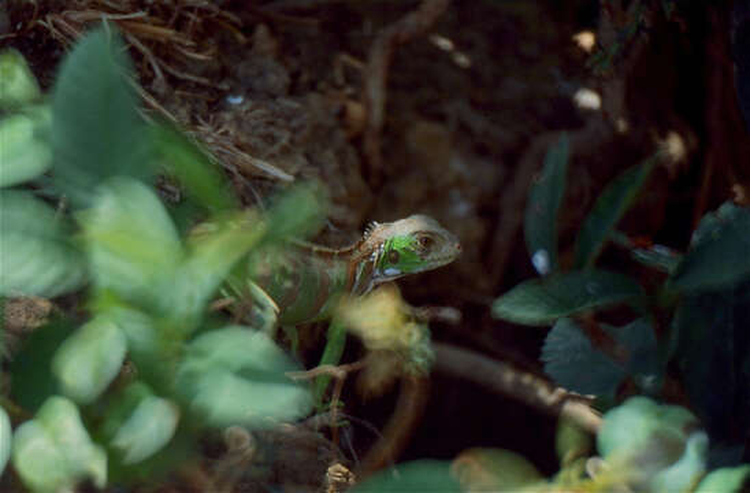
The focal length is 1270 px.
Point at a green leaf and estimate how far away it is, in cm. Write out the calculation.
Position in the image: (96, 118)
Opposite edges: (86, 204), (99, 29)
Size in pixels = √((99 − 86)² + (204 − 29)²) = 175 px
Physical size ≈ 5.5 cm
Distance from the camera = focal length × physical size ÷ size in pixels = 1270 × 5.5 ÷ 175 = 39.9 cm
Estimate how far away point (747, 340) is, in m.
0.55
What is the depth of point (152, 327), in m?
0.39
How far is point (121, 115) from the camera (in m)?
0.40
